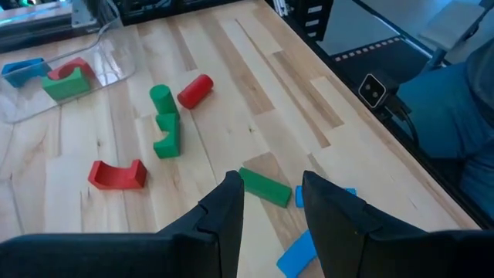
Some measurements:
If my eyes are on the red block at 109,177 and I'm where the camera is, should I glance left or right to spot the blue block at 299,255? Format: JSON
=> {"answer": "right"}
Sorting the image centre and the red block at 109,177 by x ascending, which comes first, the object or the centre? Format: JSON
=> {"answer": "the object"}
